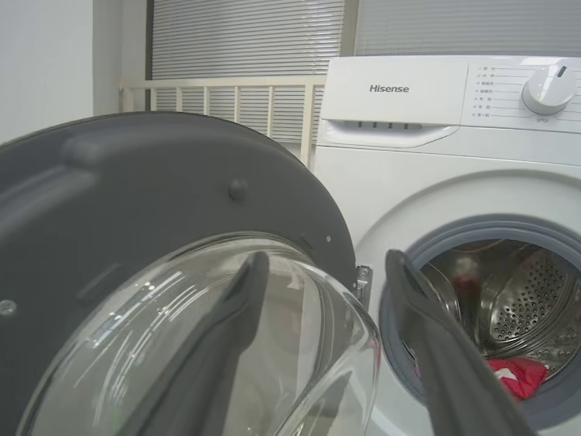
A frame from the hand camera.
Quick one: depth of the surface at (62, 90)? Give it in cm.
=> It's 142.2 cm away.
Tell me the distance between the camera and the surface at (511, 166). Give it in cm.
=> Approximately 35.1 cm.
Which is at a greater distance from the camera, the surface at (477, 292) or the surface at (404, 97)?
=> I'd go with the surface at (477, 292).
